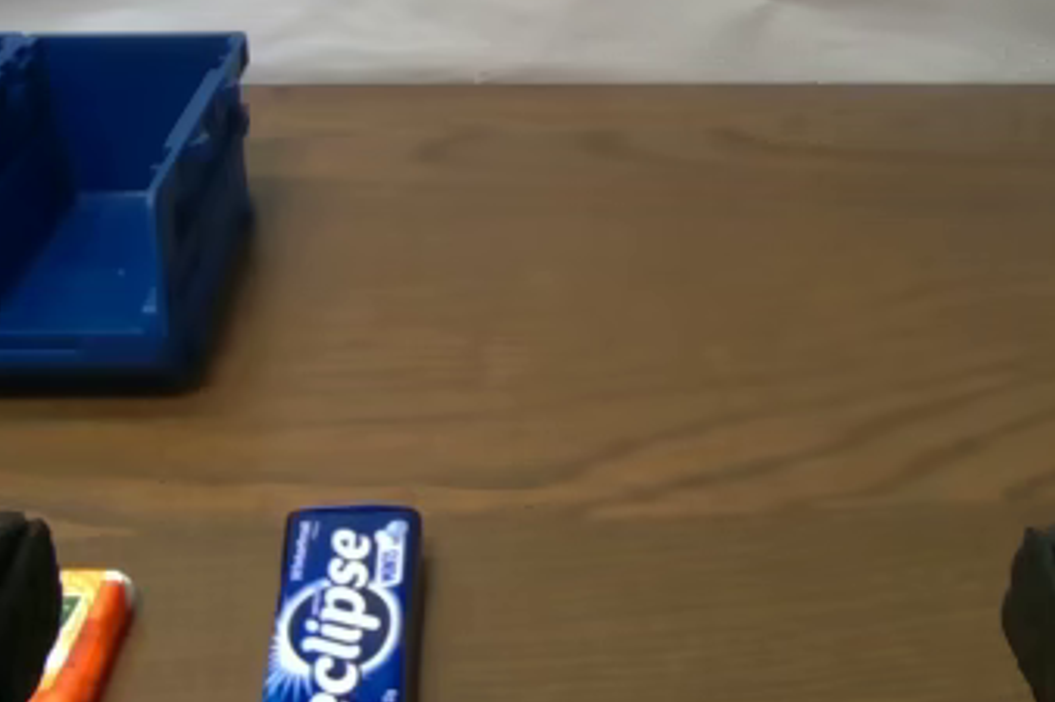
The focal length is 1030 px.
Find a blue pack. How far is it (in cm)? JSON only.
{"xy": [344, 631], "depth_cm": 25.9}
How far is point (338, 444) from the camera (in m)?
0.350
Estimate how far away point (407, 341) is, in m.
0.402
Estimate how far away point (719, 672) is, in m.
0.277
